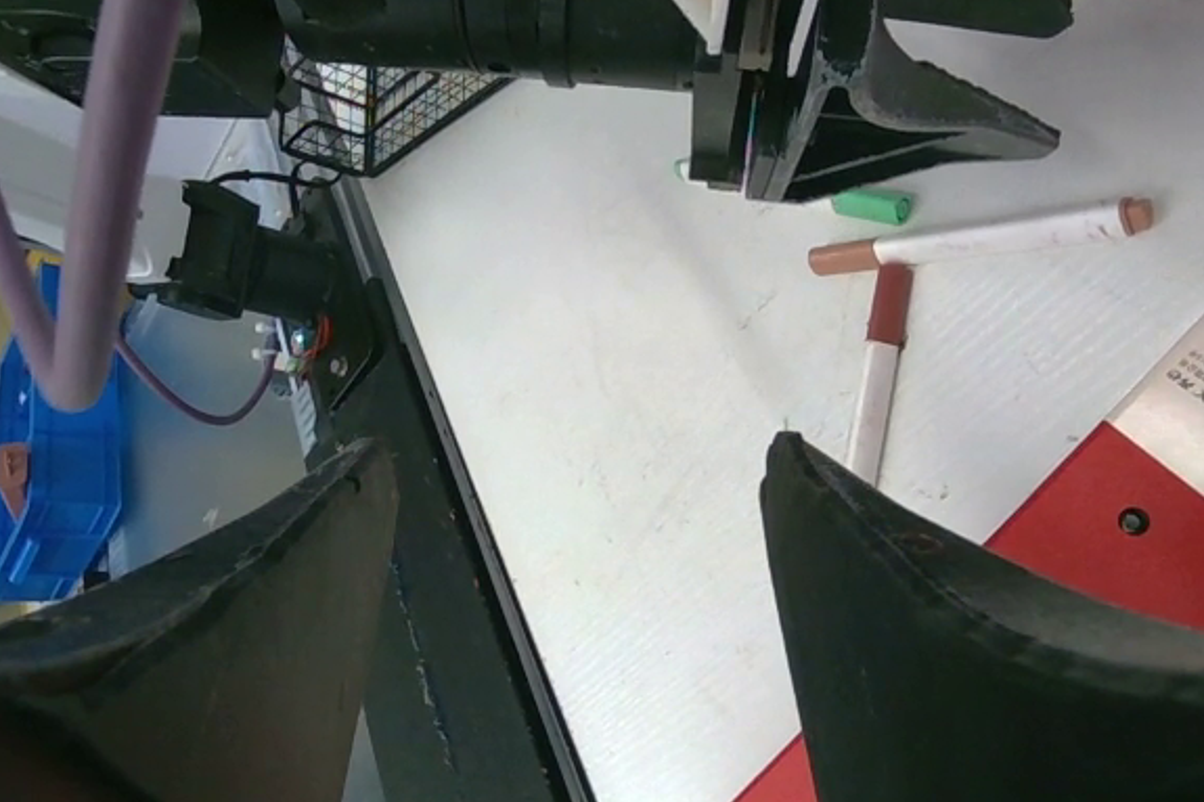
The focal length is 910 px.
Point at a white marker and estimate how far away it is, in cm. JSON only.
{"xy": [1104, 220], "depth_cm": 29.2}
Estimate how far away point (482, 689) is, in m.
0.48
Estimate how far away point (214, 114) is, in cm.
24.8
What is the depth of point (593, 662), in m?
0.43
